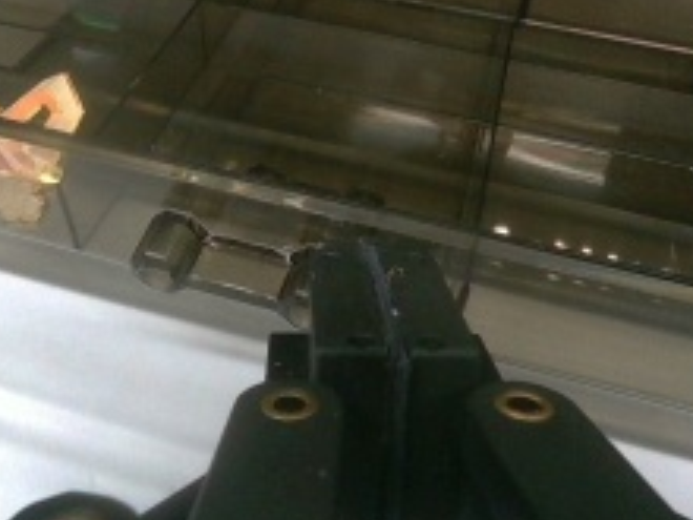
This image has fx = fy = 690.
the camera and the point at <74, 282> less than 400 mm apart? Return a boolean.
true
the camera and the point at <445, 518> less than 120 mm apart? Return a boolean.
true
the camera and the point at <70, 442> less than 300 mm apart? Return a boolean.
true
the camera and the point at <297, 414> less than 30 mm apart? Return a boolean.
false
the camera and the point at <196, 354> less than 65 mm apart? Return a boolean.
false
